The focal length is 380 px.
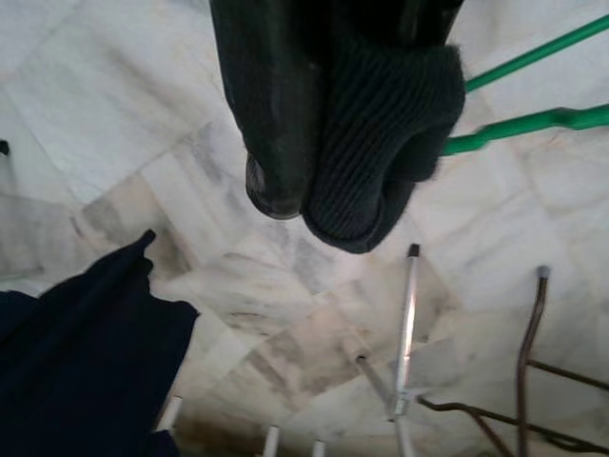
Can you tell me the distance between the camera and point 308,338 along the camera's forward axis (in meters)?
1.111

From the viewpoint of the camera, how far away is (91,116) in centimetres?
83.9

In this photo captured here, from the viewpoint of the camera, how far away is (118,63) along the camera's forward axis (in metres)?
0.773

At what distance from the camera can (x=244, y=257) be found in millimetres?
980

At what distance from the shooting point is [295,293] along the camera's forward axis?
3.353 feet

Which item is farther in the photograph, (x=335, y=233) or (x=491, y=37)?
(x=491, y=37)

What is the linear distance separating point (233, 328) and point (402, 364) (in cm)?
54.2

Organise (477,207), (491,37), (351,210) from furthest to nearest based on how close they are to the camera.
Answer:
1. (477,207)
2. (491,37)
3. (351,210)

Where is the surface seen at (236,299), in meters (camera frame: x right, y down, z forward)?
(-0.191, 0.179, 1.066)

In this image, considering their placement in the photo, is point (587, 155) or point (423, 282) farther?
point (423, 282)

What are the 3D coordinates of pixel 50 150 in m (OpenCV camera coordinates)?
(-0.605, -0.203, 0.894)

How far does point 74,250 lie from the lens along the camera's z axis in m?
1.056

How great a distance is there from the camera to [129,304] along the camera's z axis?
0.785 m

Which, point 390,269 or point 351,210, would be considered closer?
point 351,210

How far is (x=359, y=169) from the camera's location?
0.211 ft

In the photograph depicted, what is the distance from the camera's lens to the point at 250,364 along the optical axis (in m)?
1.217

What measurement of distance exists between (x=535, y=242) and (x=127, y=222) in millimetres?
989

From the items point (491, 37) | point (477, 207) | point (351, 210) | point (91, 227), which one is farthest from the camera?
point (91, 227)

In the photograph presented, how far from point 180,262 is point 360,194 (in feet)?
3.337

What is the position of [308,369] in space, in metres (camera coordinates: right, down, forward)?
(0.014, 0.422, 1.189)

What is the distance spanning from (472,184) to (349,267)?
0.342m

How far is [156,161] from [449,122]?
0.899 meters

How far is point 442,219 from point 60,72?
89.3cm
